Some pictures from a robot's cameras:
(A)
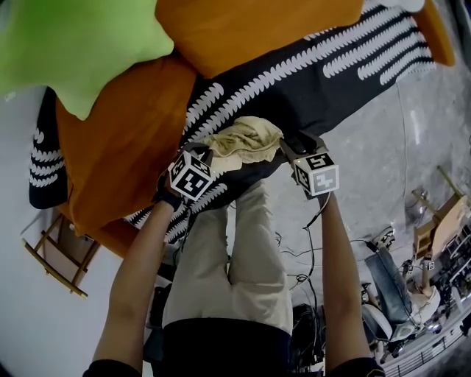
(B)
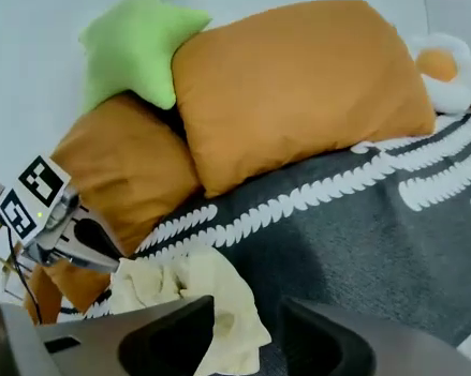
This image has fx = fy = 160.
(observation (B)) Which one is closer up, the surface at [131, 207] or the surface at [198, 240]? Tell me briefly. Closer: the surface at [198, 240]
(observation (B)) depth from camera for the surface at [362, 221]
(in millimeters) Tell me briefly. About 171 mm.
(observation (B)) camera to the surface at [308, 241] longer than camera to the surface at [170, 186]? No.
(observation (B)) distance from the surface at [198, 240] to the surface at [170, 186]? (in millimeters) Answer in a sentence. That's roughly 140 mm.
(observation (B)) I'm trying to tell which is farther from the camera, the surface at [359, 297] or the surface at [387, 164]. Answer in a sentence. The surface at [387, 164] sits farther back.
